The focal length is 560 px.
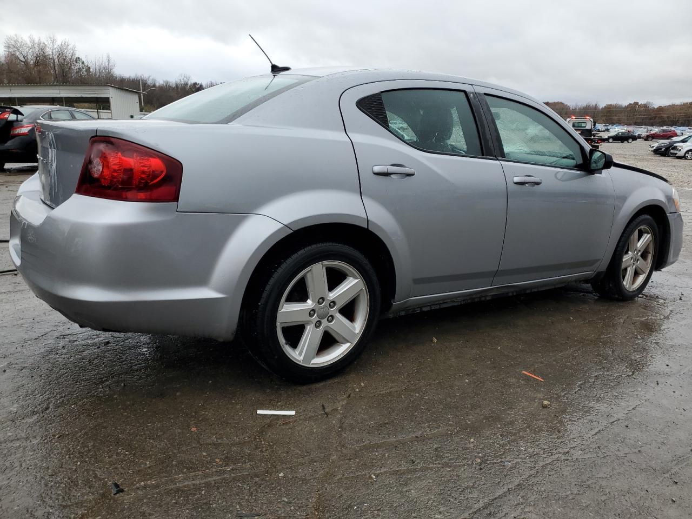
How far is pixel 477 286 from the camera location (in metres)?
3.47

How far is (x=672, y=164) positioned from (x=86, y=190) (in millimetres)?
28967

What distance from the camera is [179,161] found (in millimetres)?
2301

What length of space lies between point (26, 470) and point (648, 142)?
67.2 m

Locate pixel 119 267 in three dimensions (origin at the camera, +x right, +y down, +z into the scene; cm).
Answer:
(-91, 3, 226)

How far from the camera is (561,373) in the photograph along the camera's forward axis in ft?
10.3

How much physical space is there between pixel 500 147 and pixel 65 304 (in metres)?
2.57

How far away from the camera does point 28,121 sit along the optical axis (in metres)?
12.5

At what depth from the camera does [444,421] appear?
2.56 m

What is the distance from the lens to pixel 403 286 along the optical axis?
121 inches

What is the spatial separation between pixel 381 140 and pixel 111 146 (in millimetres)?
1311

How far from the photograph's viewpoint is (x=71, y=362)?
304cm

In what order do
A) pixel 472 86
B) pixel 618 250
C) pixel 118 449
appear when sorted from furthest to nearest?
1. pixel 618 250
2. pixel 472 86
3. pixel 118 449

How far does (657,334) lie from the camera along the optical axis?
3826mm

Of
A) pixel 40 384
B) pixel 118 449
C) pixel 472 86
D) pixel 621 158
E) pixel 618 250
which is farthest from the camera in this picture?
pixel 621 158

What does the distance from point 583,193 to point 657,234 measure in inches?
46.7

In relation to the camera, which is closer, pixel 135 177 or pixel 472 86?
pixel 135 177

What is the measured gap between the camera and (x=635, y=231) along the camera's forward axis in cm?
436

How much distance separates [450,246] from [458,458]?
1.27 meters

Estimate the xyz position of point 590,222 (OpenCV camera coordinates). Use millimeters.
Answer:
(1704, -259, 3930)

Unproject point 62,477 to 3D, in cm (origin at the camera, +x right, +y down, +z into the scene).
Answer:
(-104, 80, 206)

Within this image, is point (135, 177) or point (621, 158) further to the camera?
point (621, 158)

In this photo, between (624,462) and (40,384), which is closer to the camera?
(624,462)
